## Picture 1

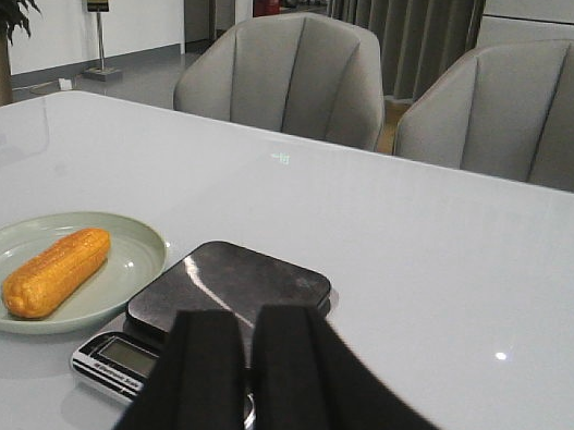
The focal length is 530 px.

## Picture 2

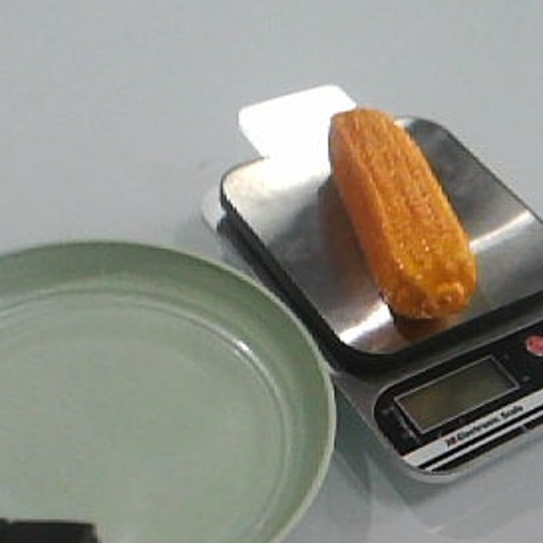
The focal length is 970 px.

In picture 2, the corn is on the right.
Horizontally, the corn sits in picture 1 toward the left.
